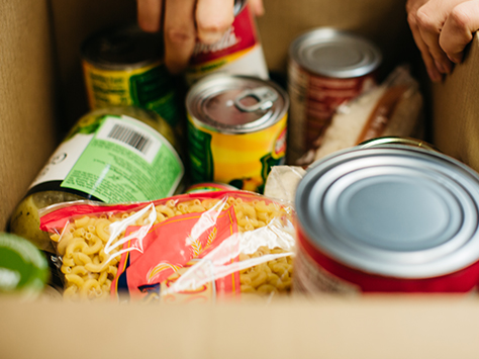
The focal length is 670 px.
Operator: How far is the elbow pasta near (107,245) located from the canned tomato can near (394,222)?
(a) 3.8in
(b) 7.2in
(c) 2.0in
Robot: b
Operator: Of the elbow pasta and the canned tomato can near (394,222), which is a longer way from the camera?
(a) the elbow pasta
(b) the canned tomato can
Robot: a
